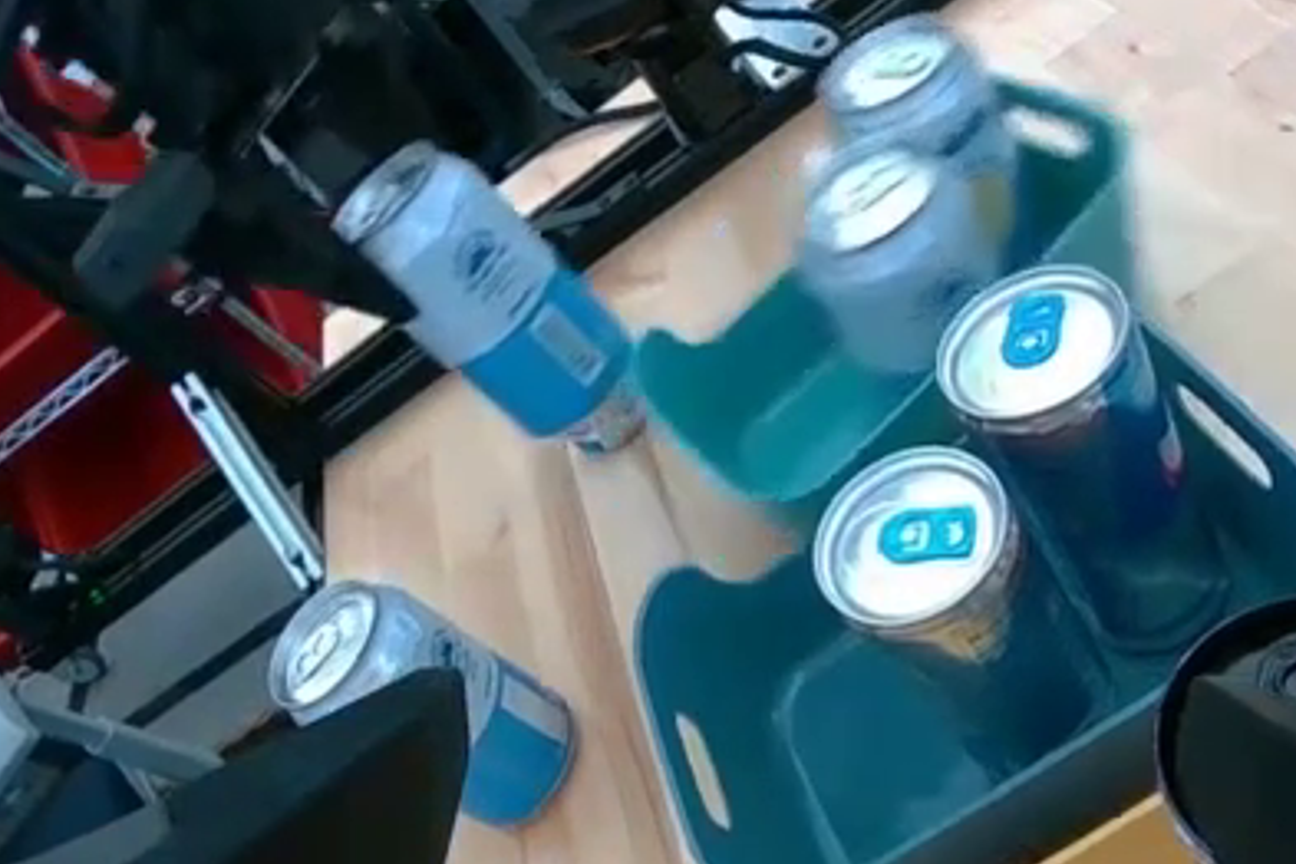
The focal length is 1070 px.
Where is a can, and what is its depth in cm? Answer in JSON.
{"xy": [479, 298], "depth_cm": 40.7}
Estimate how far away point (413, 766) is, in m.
0.091
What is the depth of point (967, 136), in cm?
38.5
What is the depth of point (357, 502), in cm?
69.5
